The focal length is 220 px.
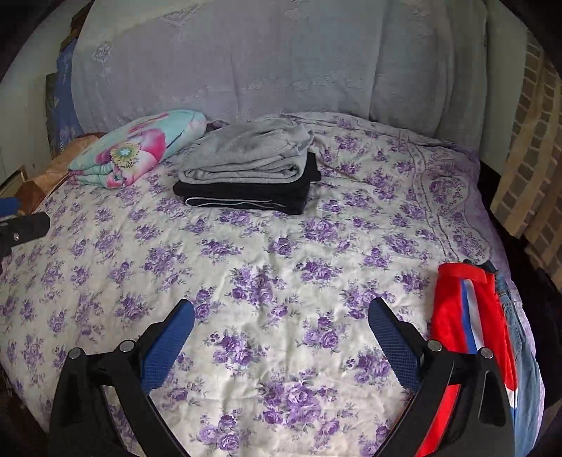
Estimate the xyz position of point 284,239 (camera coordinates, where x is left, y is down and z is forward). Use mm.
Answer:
(-3, 1, 364)

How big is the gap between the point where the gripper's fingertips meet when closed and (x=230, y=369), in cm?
14.0

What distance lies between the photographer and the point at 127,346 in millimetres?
65

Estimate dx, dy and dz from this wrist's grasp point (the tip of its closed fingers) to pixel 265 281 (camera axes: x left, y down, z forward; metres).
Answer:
(0.025, 0.021, 0.166)

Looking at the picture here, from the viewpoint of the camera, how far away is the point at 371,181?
532 mm

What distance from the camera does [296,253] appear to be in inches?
13.42

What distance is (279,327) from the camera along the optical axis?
0.24 m

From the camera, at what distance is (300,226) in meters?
0.40

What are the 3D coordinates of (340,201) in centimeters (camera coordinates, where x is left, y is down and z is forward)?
(-13.2, -8.7, 47.7)

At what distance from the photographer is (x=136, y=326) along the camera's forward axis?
21.5 cm

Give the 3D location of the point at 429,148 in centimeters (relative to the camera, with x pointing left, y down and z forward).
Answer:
(-45.0, -28.0, 50.8)

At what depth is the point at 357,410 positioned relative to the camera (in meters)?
0.16

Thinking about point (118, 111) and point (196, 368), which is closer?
point (196, 368)

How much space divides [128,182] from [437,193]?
2.773 ft

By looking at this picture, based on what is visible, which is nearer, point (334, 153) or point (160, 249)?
point (160, 249)

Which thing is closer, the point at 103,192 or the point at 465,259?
the point at 465,259

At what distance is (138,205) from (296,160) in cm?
36.3

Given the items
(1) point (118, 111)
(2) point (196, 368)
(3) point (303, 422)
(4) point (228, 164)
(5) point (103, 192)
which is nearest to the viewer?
(3) point (303, 422)

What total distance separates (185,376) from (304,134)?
16.30 inches

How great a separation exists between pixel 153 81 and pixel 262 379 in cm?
102.5

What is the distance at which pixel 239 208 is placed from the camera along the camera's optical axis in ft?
1.40

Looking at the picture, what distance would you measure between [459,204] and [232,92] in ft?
2.66

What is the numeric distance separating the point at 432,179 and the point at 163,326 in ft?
2.19

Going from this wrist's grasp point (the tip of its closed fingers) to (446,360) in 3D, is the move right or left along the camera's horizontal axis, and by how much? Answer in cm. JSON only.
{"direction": "right", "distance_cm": 6.1}

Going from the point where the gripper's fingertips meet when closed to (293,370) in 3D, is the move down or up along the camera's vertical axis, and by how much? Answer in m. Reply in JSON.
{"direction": "down", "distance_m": 0.105}

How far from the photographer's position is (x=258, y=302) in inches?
10.64

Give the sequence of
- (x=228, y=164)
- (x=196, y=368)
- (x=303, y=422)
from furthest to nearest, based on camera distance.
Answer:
1. (x=228, y=164)
2. (x=196, y=368)
3. (x=303, y=422)
